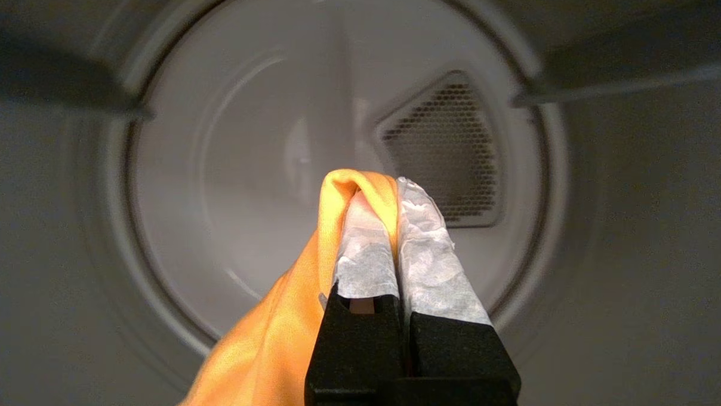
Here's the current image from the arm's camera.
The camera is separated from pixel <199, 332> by 56.6 centimetres.
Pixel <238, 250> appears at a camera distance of 61.2 centimetres.
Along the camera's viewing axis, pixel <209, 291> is 58.5 centimetres out.
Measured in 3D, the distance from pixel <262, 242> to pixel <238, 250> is 3.9 centimetres.
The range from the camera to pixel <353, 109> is 58.5 centimetres.
